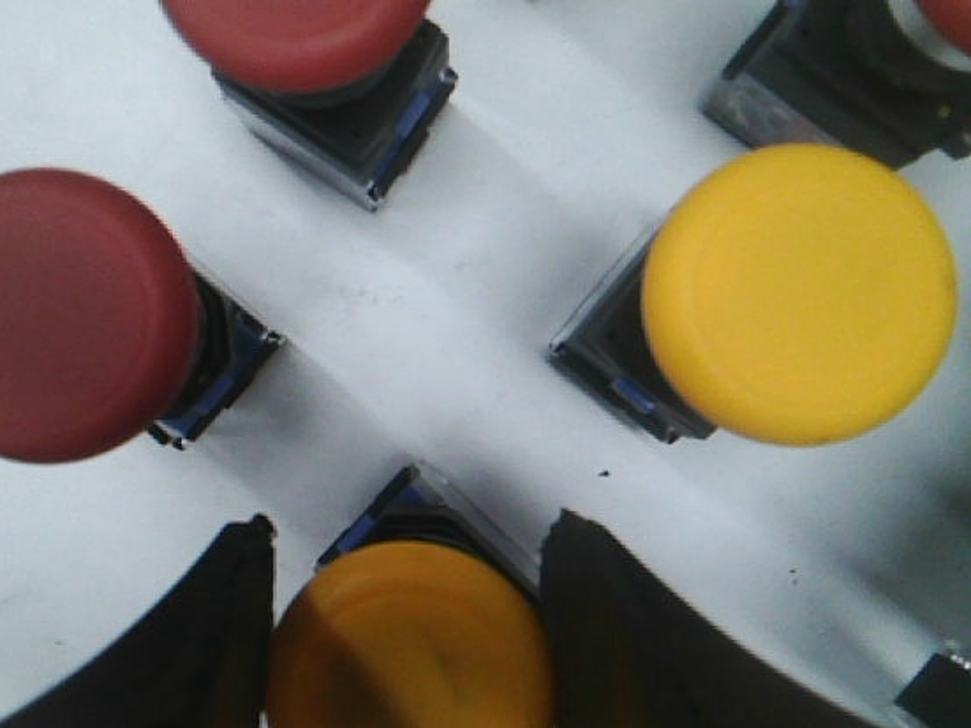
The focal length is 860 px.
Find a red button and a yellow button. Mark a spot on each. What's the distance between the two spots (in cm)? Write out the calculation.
Red button: at (48, 307), depth ≈ 11.0 cm
Yellow button: at (800, 281), depth ≈ 10.7 cm
Gap across the image ≈ 9.4 cm
Depth gap = 11.0 - 10.7 = 0.3 cm
Distance = √(gap across the image² + depth gap²) = √(9.4² + 0.3²) = 9.4 cm
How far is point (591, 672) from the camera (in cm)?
10.3
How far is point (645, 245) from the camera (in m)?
0.154
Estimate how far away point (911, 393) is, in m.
0.109
